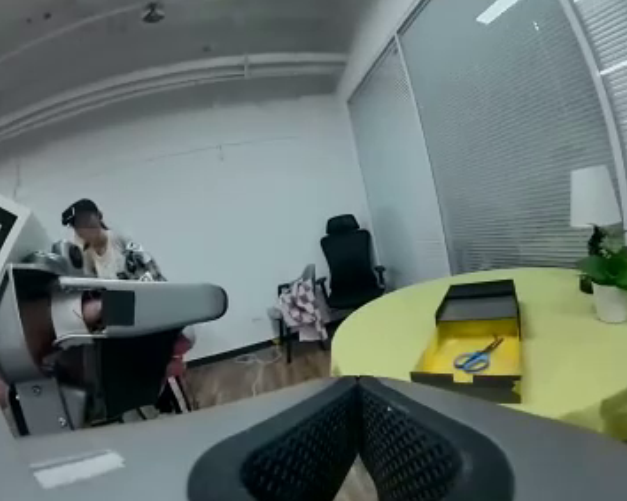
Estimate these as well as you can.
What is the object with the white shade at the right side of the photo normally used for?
It is a lamp, normally used for giving light.

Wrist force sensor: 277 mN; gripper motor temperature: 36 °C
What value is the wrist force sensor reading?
The wrist force sensor is reading 277 mN.

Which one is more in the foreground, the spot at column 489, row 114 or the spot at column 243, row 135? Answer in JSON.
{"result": "spot at column 489, row 114"}

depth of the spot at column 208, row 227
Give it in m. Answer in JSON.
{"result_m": 2.70}

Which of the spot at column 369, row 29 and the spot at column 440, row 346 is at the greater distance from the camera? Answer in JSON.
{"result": "spot at column 369, row 29"}

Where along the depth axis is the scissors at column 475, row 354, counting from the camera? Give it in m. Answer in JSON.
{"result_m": 0.49}

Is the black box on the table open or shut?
Open

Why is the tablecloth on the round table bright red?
The tablecloth is not red; it is yellow-green.

